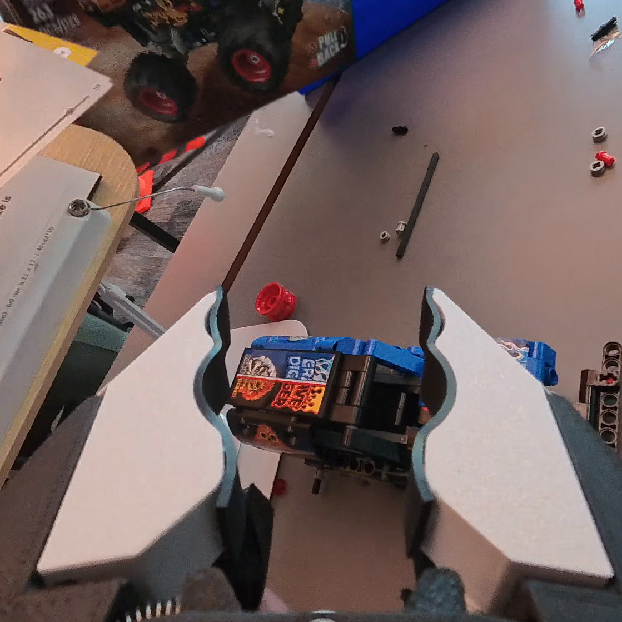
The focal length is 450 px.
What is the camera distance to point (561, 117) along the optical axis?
30.1 cm

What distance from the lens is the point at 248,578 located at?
137 millimetres

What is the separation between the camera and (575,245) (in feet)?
0.819

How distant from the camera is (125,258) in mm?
3024

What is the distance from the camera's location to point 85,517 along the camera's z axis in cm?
6.6

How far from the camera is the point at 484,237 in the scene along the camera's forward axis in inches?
11.56

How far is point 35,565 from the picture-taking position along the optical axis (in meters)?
0.060

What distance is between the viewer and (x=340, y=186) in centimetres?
43.3

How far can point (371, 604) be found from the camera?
0.733 feet

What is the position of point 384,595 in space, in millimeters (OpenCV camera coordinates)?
(39, 149, 221)
